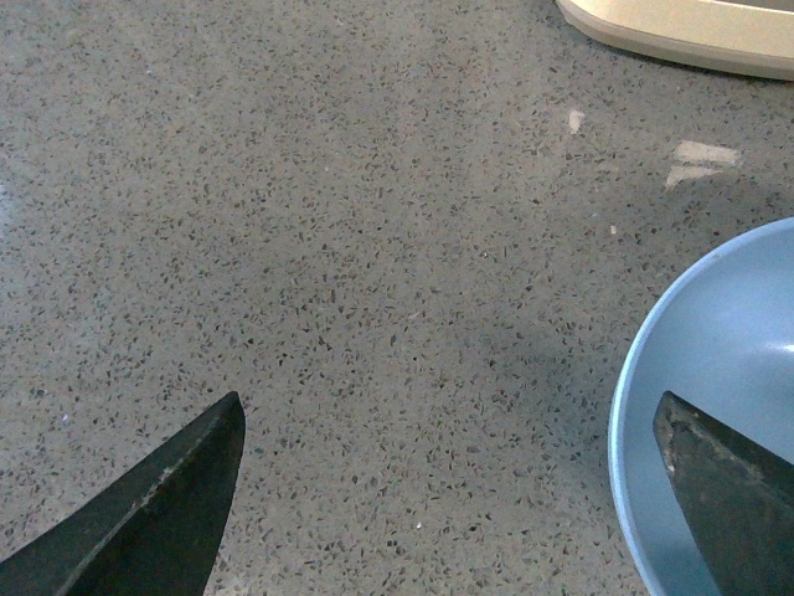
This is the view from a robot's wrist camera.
gripper axis vs the blue bowl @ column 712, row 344: inside 4 centimetres? Yes or no?
no

How far in the gripper's pointing direction does the blue bowl lie beyond the fingertips, in cm? Leave out the unit.
5.7

